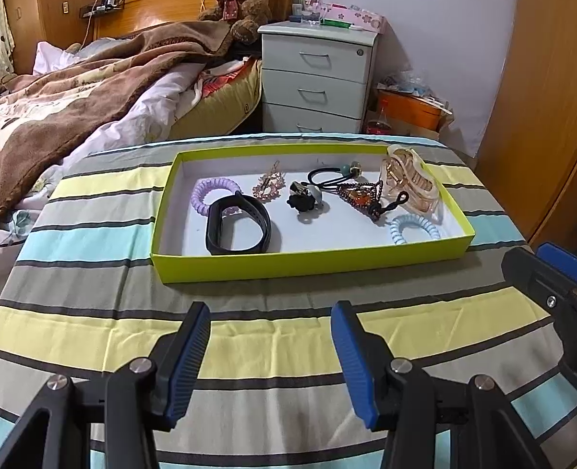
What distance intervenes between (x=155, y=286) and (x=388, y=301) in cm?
18.6

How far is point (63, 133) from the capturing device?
0.492 meters

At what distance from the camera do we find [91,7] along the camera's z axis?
1203 millimetres

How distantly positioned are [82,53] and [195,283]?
1833 millimetres

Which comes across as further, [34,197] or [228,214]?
[34,197]

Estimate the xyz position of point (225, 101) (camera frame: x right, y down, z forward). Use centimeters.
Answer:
(-20.3, -43.8, 88.6)

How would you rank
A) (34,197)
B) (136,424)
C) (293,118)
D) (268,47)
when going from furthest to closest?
(293,118)
(268,47)
(34,197)
(136,424)

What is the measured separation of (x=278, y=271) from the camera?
22.3cm

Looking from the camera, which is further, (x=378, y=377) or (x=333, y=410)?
(x=333, y=410)

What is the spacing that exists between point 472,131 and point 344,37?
873mm

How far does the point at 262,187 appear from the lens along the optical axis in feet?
0.965

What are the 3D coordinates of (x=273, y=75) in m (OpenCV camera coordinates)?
(-0.048, -0.581, 0.967)

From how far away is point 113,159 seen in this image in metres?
0.347

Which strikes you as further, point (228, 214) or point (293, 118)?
point (293, 118)

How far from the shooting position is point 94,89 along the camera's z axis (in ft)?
2.450

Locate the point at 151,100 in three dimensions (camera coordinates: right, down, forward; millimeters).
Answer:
(-325, -325, 605)

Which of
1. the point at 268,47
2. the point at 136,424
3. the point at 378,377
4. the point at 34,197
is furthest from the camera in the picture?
the point at 268,47

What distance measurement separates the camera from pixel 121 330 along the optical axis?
18.6cm

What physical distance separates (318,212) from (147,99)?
0.577 m

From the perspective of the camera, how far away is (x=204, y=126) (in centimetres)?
83.2

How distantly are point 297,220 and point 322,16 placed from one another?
1.156m

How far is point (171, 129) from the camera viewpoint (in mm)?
709

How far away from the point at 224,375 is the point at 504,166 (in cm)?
120.9
